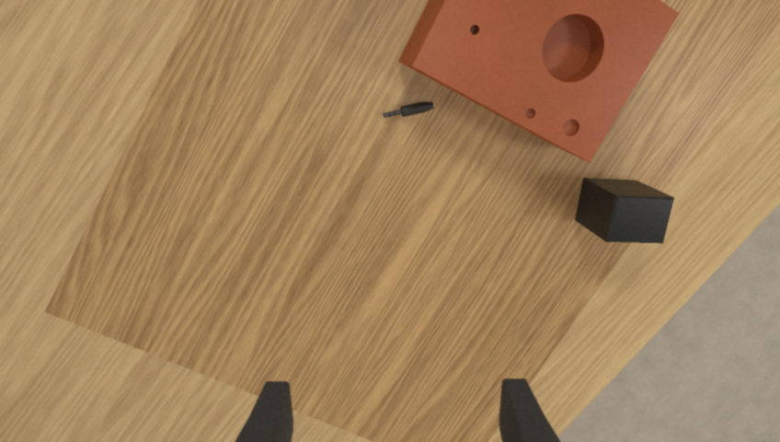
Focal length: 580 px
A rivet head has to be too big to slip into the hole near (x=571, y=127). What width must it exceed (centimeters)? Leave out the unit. 1.2
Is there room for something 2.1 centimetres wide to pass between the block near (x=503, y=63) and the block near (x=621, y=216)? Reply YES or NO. YES.
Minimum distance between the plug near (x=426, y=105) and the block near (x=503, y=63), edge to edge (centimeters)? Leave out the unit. 1.4
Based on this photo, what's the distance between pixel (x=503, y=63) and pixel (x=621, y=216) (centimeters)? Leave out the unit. 14.4
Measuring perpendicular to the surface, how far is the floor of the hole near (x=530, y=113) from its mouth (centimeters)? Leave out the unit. 0.3
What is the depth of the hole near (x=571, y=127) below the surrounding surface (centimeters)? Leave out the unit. 0.4
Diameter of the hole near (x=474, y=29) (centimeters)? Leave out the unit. 0.6
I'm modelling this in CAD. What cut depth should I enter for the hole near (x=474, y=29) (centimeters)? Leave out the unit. 1.2
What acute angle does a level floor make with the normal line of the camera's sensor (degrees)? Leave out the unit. 69
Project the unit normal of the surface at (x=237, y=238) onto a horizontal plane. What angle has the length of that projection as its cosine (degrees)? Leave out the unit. 90
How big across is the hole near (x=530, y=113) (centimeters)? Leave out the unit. 0.7
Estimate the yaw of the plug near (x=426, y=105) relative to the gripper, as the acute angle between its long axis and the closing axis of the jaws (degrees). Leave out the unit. 10
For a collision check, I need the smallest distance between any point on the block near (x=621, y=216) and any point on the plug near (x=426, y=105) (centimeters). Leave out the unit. 13.8
